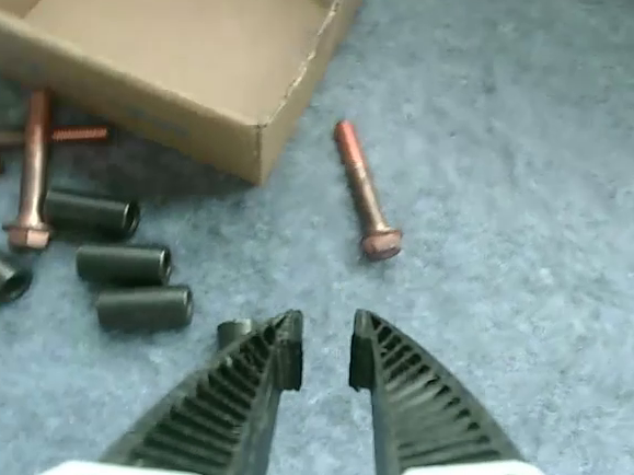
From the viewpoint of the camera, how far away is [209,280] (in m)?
0.22

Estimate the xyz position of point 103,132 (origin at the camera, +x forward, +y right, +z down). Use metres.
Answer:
(0.237, -0.100, -0.049)

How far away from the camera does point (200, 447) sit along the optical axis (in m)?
0.08

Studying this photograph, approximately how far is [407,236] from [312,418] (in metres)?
0.09

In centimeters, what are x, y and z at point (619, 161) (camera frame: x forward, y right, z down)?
(26.2, 16.4, -4.1)

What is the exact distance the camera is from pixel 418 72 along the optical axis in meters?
0.27

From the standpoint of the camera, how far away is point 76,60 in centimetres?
19.6

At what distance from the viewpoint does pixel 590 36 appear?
29.3 cm

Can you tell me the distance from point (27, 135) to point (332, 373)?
169 millimetres

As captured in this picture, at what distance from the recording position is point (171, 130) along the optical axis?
0.22 m

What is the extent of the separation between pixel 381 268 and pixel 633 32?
0.23m

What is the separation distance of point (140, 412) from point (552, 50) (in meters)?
0.29

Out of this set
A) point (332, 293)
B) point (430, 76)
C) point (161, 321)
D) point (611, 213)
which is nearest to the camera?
point (161, 321)

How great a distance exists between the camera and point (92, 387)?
0.20m

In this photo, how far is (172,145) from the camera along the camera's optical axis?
239 millimetres

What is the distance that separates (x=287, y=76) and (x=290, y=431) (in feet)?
0.58

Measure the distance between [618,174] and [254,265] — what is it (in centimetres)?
19.8

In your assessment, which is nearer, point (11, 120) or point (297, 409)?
point (297, 409)

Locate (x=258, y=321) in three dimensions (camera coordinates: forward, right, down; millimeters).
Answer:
(218, -25, 37)

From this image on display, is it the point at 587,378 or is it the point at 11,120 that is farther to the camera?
the point at 11,120

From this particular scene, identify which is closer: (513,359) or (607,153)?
(513,359)

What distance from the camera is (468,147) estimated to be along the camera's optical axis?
25.7 cm

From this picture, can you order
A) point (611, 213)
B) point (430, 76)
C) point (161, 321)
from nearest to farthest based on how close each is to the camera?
point (161, 321) → point (611, 213) → point (430, 76)
